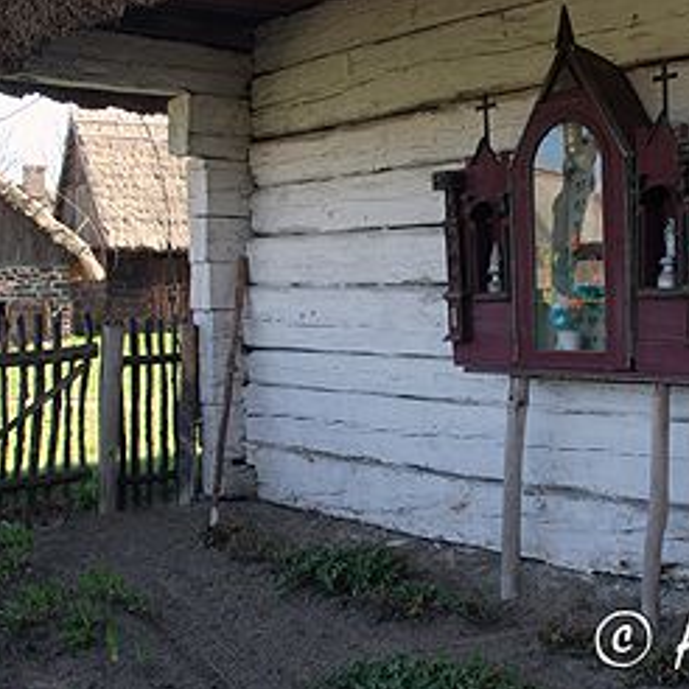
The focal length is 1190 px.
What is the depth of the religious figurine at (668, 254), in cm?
383.9
